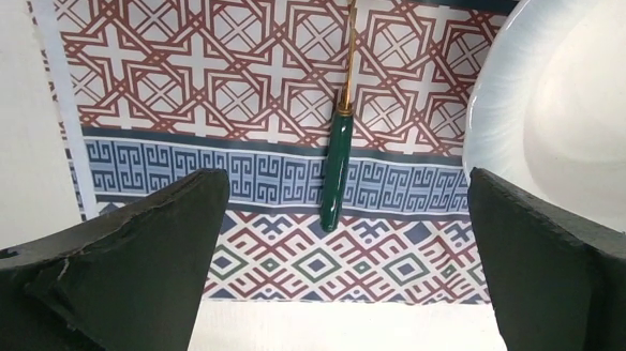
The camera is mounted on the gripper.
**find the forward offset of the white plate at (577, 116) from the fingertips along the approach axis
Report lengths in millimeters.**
Roughly 69 mm.

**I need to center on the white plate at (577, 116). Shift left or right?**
Right for the white plate at (577, 116).

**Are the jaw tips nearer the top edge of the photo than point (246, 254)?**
Yes.

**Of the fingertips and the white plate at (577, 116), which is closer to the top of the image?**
The white plate at (577, 116) is nearer the top of the image than the fingertips.

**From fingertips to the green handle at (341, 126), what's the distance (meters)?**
The green handle at (341, 126) is 0.070 m away.

